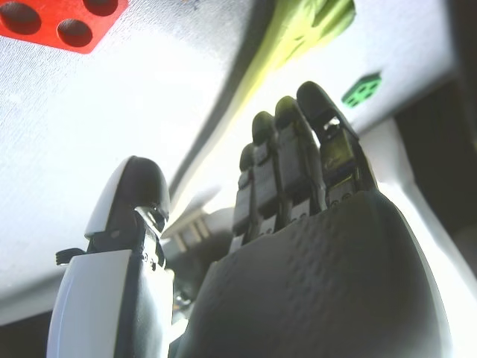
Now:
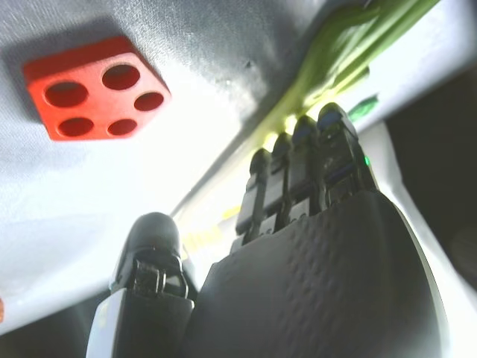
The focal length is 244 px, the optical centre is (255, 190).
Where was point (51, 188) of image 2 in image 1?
[14, 119]
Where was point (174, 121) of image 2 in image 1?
[142, 50]
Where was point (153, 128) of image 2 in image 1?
[119, 54]
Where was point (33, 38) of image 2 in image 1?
out of view
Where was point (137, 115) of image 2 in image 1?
[90, 20]
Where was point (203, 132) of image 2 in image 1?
[179, 75]
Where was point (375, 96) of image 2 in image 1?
[378, 73]
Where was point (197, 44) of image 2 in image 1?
out of view
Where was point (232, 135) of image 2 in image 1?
[216, 89]
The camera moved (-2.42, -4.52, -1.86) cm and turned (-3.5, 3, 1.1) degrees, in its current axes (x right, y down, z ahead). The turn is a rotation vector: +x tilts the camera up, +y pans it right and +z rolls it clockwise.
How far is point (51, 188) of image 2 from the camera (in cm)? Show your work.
In image 1: (14, 119)
Lens distortion: too large to triangulate
Estimated depth ≈ 14.6 cm
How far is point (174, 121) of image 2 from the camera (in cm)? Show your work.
In image 1: (142, 50)
Lens distortion: small
Corrected for the turn = (142, 50) rotated by (3.5, -3, -1.1) degrees = (118, 28)
Shift in y = 28 - 121 = -93 px
Pixels from centre = 28 - 190 = -162 px
Depth = (focal length · move down - pixels from centre · move ahead) / shift = (244 · (-4.52) - (-162) · (-1.86)) / (-93) = (-1102.88 - 301.32) / (-93) = -1404.2 / (-93) = 15.1 cm
